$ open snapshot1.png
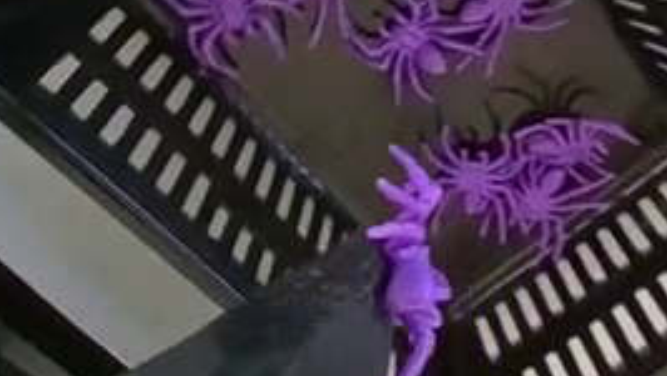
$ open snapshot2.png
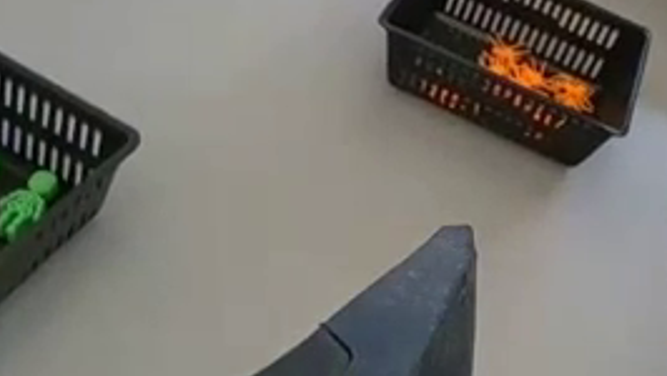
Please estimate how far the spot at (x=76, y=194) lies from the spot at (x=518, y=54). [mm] 292
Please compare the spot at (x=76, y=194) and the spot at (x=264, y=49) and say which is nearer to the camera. spot at (x=76, y=194)
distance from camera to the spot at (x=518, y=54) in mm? 522
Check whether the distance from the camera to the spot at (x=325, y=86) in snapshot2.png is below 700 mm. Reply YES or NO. YES
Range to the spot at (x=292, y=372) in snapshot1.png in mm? 72
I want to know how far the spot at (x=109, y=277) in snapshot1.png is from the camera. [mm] 215
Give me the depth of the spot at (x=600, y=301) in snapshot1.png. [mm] 198
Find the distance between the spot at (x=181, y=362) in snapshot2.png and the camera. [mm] 362
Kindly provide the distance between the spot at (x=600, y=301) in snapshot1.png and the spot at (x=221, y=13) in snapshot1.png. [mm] 114
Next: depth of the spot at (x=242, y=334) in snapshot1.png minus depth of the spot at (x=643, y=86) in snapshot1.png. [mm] -116
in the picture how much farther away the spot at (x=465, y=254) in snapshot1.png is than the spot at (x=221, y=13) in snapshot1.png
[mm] 29
